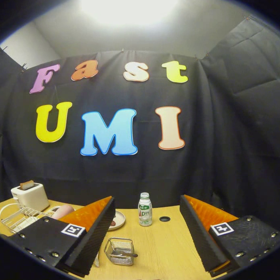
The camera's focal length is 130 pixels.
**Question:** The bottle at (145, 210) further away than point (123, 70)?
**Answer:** nope

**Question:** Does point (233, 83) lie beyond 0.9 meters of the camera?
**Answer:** nope

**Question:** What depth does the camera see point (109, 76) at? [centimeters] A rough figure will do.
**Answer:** 79 centimeters or so.

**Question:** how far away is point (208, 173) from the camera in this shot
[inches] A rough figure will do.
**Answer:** Looks like 29 inches.

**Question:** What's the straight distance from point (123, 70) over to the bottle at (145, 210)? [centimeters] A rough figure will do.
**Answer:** 96 centimeters

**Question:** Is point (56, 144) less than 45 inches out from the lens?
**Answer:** yep

